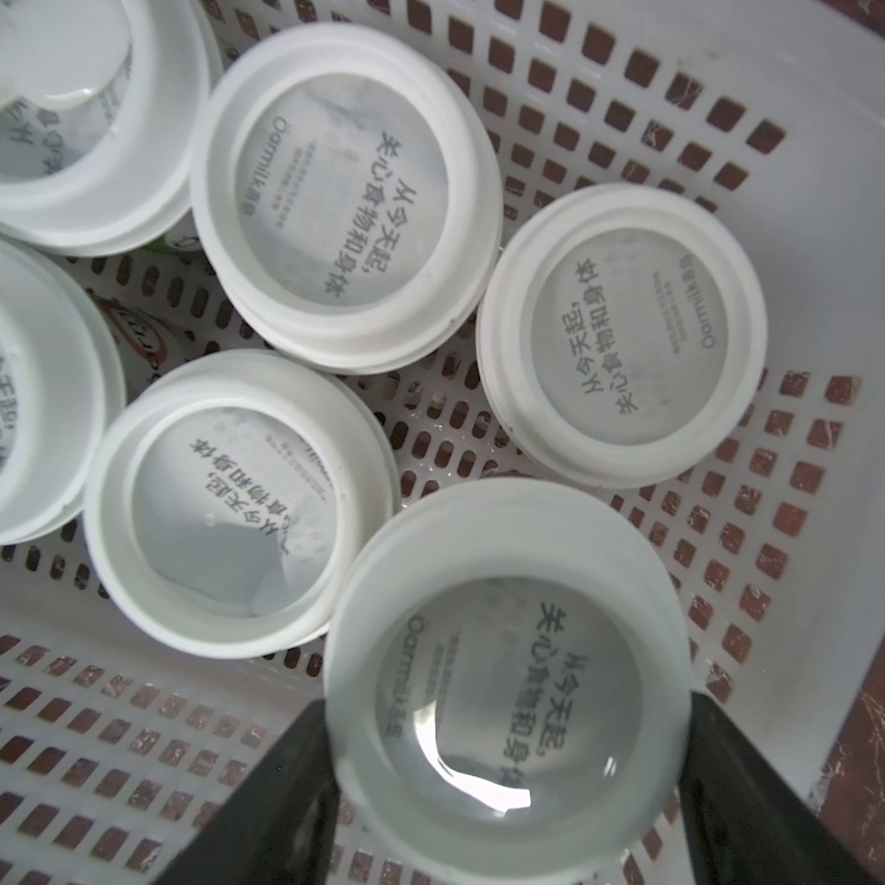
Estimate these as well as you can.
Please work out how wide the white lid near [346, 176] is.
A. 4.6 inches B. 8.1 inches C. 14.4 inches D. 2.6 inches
D

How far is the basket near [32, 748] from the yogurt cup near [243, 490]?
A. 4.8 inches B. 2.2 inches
A

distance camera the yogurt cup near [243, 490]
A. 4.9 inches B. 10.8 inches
A

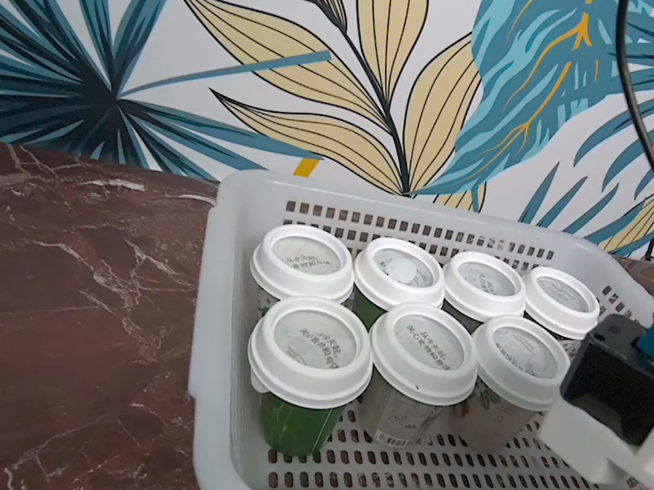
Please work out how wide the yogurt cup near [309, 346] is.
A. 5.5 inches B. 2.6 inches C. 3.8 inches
B

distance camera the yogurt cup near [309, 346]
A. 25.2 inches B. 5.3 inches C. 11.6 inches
C

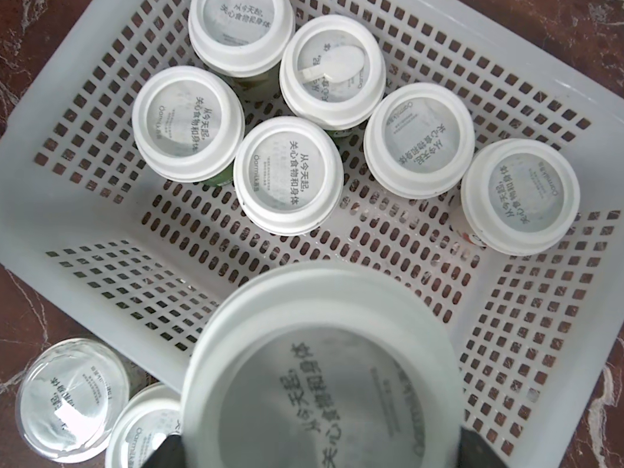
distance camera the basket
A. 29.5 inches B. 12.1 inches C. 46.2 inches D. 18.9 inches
B

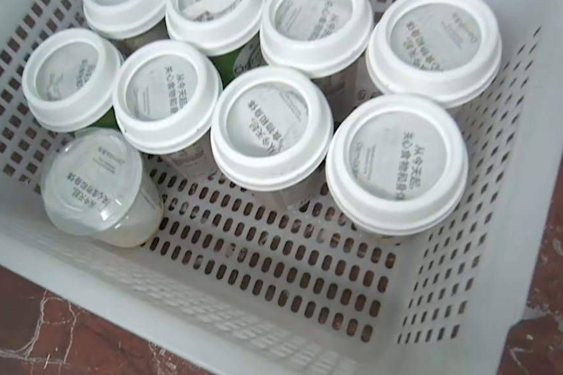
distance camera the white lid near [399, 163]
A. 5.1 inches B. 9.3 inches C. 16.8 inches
B

